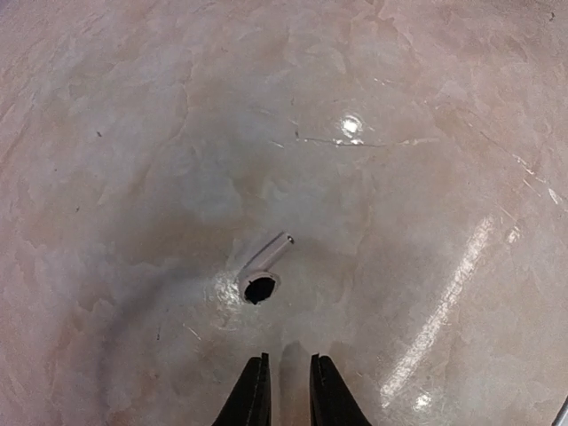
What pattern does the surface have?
It has a cloudy, marble-like pattern.
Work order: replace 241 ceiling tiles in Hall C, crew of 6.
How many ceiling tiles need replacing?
241 ceiling tiles
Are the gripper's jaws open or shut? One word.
Open
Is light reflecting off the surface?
Yes, it is.
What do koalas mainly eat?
Eucalyptus leaves
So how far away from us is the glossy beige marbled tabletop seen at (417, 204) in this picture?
about 5.2 in
